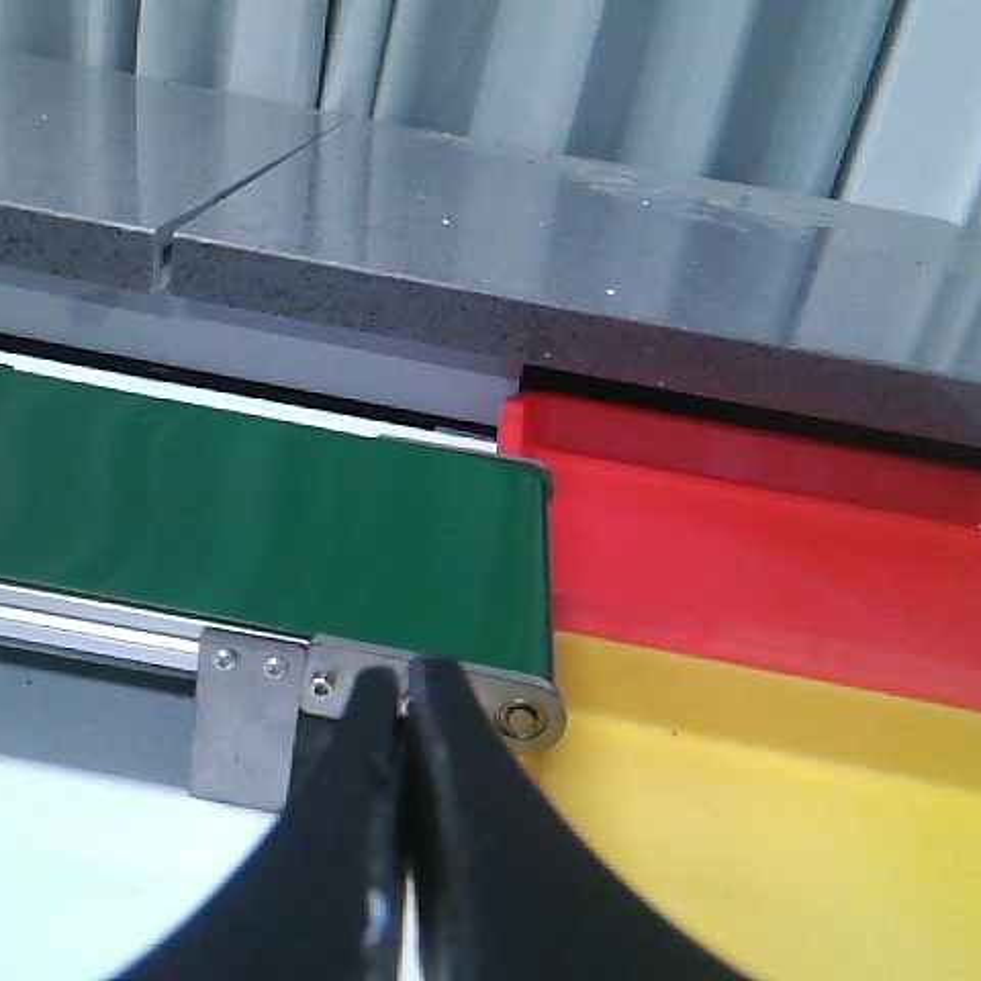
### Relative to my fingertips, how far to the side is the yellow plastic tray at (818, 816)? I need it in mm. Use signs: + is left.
-147

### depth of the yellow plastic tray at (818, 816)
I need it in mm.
369

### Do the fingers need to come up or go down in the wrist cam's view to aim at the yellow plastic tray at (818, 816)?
down

